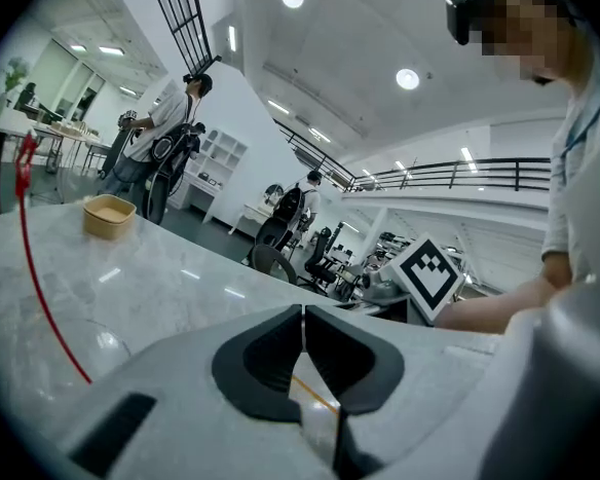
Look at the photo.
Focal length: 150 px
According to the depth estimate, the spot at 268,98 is 4.2 m from the camera.
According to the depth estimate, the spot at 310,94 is 4.2 m from the camera.
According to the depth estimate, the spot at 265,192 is 3.4 m from the camera.
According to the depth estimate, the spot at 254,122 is 2.9 m from the camera.
